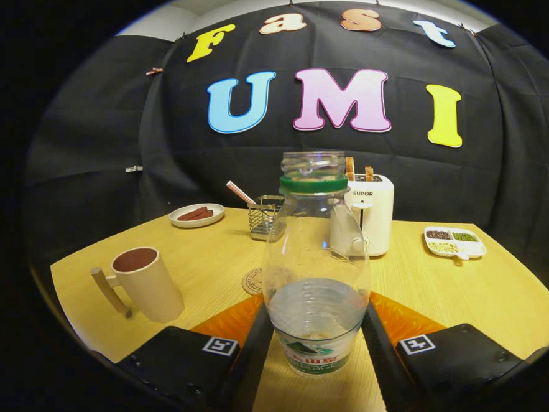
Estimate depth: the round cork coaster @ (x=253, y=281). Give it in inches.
12.2 in
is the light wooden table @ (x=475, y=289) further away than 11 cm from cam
yes
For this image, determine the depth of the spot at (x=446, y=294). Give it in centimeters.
19.7 cm
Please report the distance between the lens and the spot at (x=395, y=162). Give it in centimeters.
57.7 cm
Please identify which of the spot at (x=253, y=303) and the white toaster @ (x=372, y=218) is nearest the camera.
the spot at (x=253, y=303)
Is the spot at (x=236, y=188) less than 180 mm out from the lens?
no
